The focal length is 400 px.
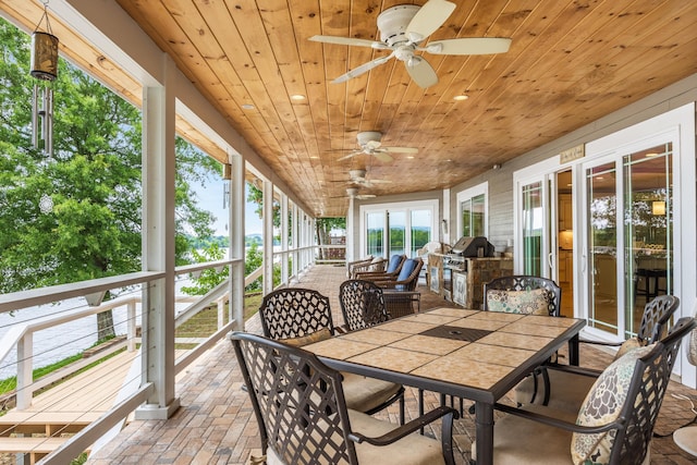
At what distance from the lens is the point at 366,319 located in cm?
292

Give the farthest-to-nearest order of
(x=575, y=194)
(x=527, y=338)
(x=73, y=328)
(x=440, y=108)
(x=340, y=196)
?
(x=340, y=196) → (x=575, y=194) → (x=440, y=108) → (x=73, y=328) → (x=527, y=338)

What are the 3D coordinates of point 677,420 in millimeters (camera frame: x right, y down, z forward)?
(2254, 1289, 2762)

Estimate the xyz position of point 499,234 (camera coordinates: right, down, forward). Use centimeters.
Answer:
(284, 4, 761)

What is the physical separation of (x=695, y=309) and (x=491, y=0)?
2.52 metres

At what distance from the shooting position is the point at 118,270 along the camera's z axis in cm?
511

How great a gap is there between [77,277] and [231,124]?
2453 mm

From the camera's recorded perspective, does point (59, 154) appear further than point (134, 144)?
No

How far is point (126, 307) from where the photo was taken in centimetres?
450

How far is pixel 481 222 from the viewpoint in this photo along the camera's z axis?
28.0ft

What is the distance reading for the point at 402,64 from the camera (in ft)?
10.1

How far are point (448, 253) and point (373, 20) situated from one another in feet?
21.0

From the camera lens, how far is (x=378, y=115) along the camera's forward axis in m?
4.39

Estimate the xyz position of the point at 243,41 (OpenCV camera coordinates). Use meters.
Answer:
(-0.70, -1.27, 2.70)

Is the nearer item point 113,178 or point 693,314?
point 693,314

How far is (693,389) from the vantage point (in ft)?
11.0

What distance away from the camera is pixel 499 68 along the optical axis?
10.3 feet

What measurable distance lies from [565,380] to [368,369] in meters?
1.32

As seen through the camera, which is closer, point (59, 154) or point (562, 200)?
point (59, 154)

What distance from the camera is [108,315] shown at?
427cm

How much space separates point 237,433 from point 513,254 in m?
5.58

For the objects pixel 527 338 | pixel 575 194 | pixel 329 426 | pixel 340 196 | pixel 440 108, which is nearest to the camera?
pixel 329 426

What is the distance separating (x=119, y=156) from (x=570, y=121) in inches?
225
